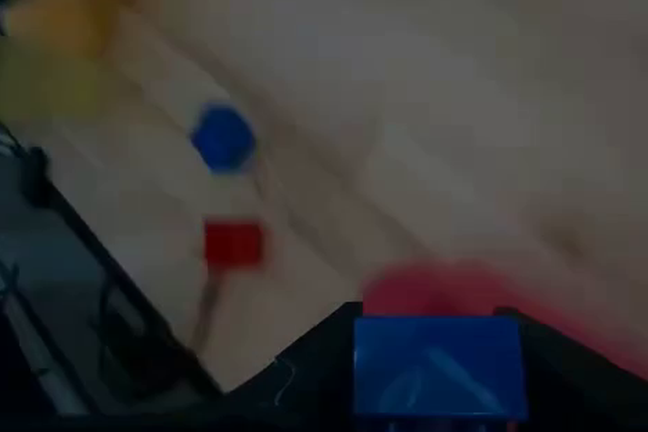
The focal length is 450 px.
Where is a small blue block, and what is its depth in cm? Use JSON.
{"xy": [223, 139], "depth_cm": 28.7}
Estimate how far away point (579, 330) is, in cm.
21.2
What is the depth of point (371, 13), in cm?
24.9
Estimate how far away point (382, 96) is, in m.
0.251
